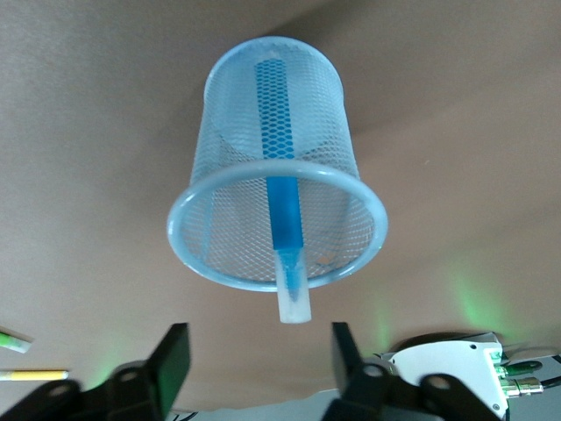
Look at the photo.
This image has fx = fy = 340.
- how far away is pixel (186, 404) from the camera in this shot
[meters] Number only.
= 0.925
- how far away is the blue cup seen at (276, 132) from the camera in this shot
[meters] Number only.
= 0.132
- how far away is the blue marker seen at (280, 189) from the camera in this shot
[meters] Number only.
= 0.163
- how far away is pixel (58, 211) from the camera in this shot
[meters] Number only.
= 0.281
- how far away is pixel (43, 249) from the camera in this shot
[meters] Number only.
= 0.325
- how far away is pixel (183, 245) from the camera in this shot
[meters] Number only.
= 0.142
